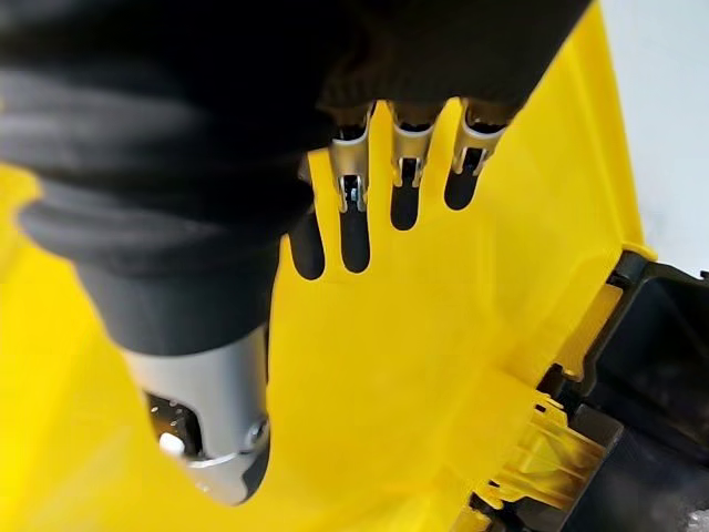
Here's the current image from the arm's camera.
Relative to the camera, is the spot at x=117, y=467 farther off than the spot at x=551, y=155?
no

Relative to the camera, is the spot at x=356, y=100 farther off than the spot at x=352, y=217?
no

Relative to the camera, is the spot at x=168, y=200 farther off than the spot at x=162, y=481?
no

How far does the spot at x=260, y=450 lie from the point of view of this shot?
around 92 mm

